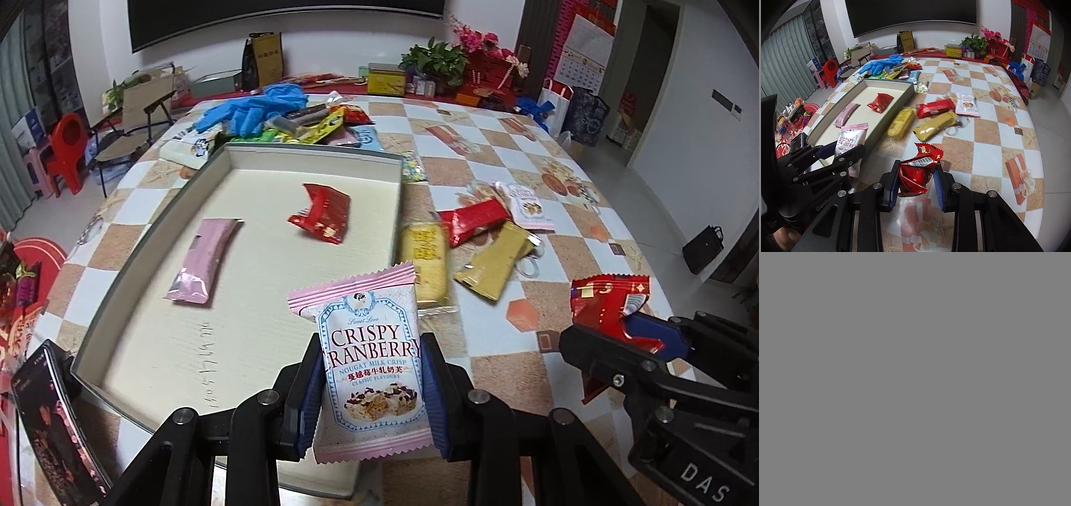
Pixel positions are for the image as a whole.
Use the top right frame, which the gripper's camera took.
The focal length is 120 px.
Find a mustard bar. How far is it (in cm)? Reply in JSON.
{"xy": [935, 125], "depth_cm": 22.8}
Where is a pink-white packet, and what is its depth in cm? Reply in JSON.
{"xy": [966, 104], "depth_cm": 25.2}
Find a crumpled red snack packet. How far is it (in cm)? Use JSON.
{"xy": [918, 172], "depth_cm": 9.6}
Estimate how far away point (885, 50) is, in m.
1.335
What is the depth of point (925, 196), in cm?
16.7
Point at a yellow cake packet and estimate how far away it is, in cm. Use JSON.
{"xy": [900, 123], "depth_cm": 23.5}
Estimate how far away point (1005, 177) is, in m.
0.161
